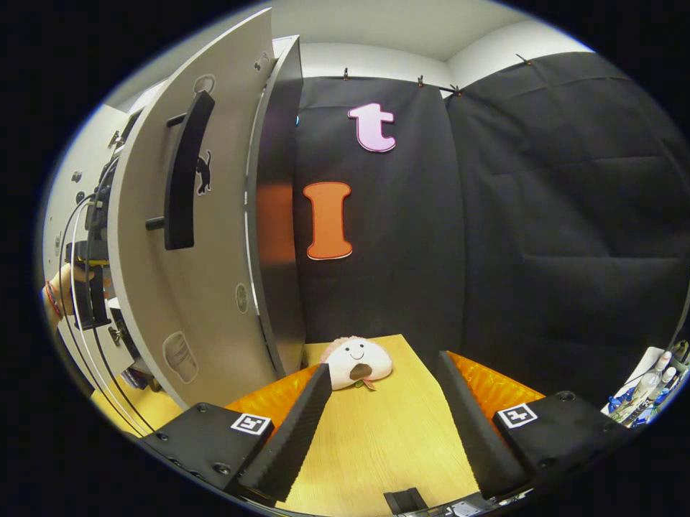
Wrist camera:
### Report the depth value at pixel (x=348, y=250).
Approximately 0.856 meters.

### Say how far the small plush toy seen at (x=356, y=361) is from pixel (x=504, y=363).
Approximately 0.687 meters.

### Who is nearer to the camera, pixel (x=191, y=233) or the small plush toy seen at (x=356, y=361)?
Pixel (x=191, y=233).

### What's the depth to pixel (x=341, y=108)?
Approximately 0.812 meters.

### Camera-to-pixel (x=521, y=378) range?
Approximately 0.611 meters.

### I want to know how far pixel (x=191, y=233) is from pixel (x=259, y=348).
Approximately 0.275 meters.

### Is it pixel (x=287, y=109) or pixel (x=504, y=363) that's farther from the camera?
Pixel (x=504, y=363).

### what is distance of pixel (x=259, y=348) to the camera
Approximately 0.339 meters.

